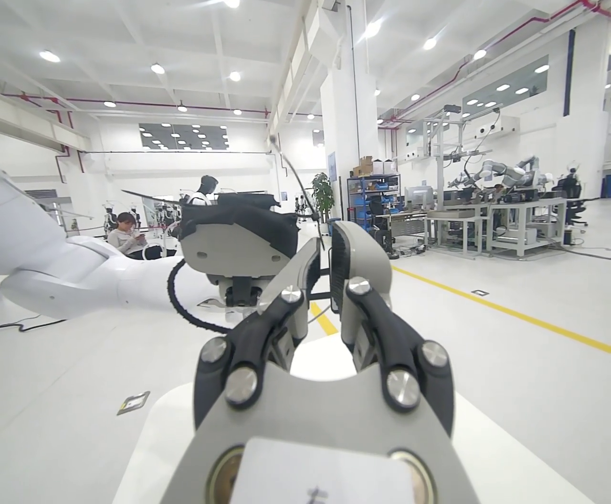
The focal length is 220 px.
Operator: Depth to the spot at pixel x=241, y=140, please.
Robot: Approximately 7.06 m
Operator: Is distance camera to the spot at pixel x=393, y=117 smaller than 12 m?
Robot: Yes
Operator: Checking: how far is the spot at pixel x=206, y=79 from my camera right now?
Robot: Approximately 5.52 m
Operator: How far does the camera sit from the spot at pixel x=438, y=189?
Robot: Approximately 4.06 m
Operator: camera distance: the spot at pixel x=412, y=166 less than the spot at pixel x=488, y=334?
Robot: No
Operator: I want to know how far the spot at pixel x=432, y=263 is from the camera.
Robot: Approximately 3.27 m
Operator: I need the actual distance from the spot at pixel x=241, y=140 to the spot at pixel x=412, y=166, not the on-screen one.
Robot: Approximately 5.47 m
